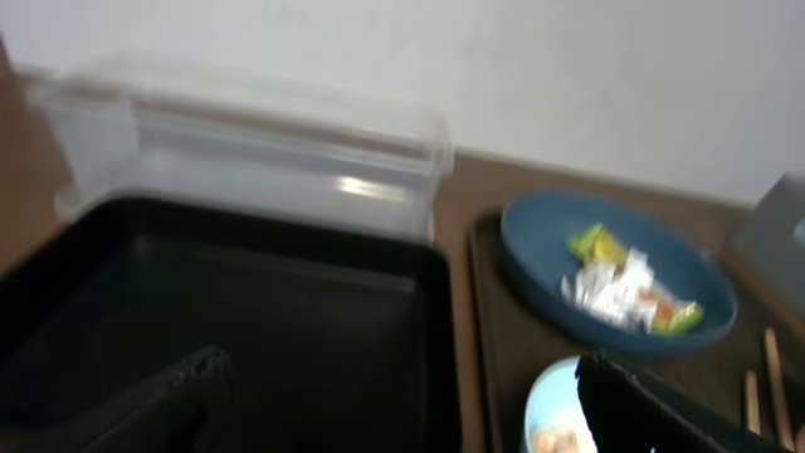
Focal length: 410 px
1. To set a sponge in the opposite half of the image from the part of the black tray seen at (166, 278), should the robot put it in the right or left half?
Right.
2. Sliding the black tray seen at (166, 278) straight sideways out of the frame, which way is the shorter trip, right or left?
Left.
